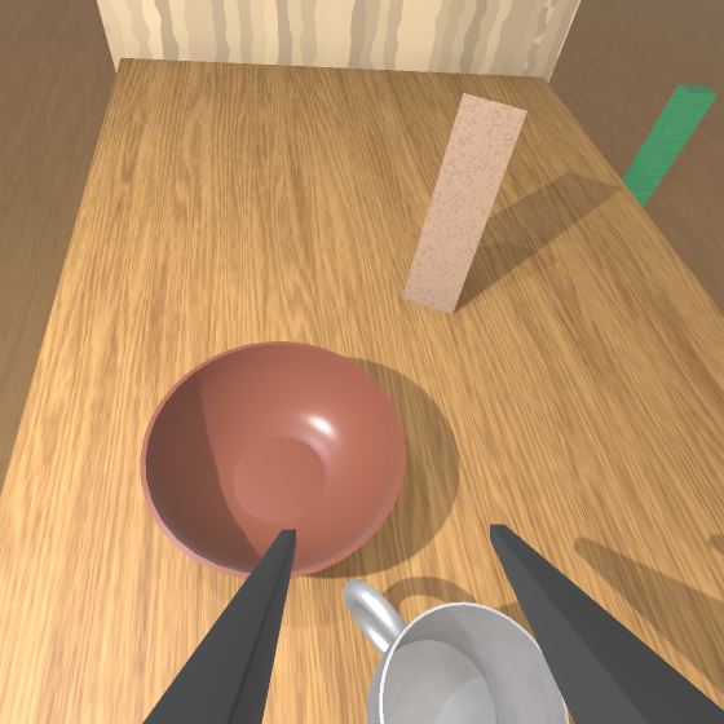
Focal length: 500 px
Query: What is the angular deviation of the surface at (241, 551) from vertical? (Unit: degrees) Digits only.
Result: 44
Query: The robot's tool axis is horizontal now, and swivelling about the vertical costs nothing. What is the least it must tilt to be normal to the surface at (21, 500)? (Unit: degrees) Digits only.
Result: 90
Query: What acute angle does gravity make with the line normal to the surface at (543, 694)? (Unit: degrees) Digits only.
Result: 89
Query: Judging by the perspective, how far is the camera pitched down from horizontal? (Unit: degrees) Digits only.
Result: 53
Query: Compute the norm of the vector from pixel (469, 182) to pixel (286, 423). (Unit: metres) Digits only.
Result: 0.240
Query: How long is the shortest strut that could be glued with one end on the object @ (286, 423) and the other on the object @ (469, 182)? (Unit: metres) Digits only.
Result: 0.139
